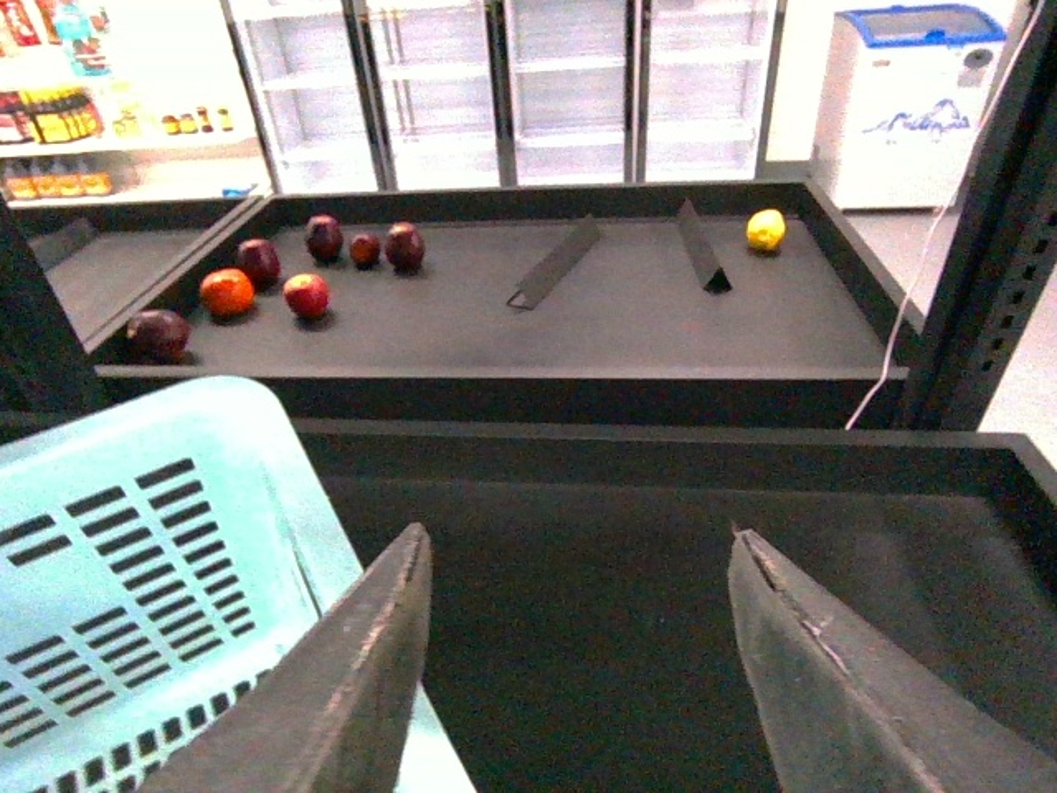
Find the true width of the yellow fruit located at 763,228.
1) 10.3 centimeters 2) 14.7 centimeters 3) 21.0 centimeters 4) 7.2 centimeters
4
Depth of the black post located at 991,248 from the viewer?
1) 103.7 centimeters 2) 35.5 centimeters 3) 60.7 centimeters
3
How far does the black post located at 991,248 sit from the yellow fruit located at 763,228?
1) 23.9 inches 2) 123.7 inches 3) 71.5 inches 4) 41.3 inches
1
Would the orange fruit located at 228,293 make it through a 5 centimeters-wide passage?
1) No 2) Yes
1
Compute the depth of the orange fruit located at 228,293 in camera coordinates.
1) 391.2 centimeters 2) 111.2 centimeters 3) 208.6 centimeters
2
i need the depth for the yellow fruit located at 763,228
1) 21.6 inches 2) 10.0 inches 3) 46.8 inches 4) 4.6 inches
3
